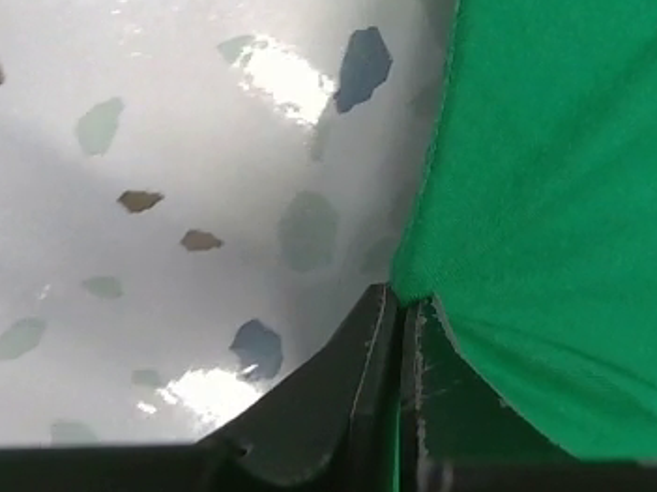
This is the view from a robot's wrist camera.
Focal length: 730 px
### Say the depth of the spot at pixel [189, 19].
The range from the camera to the spot at pixel [189, 19] is 0.164 m.

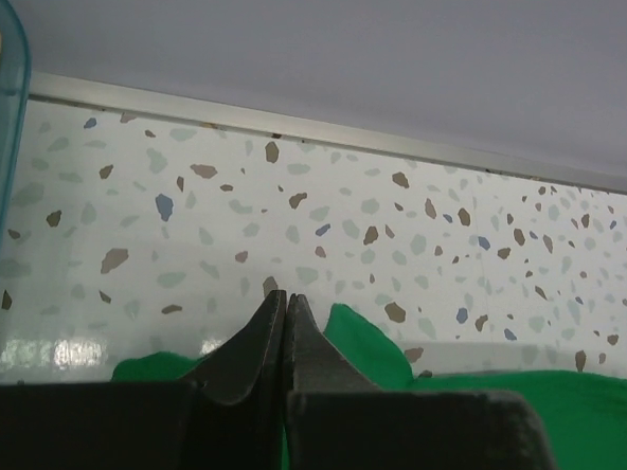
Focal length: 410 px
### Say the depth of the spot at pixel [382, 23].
The range from the camera to the spot at pixel [382, 23] is 0.270 m.

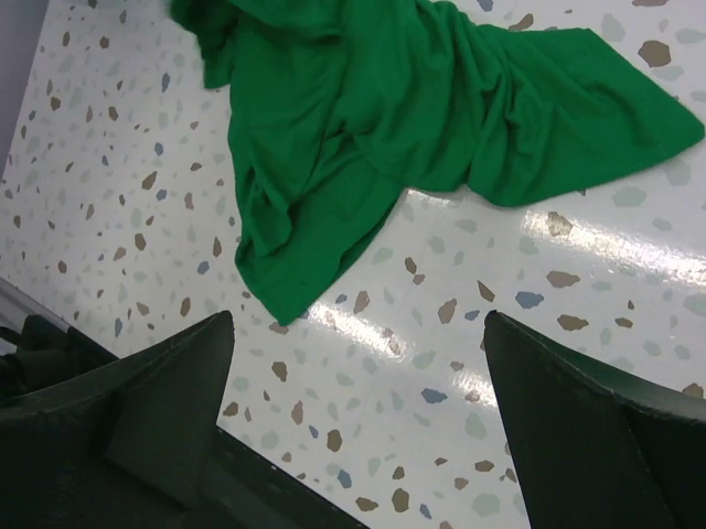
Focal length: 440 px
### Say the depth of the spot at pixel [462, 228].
The range from the camera to the spot at pixel [462, 228] is 0.331 m.

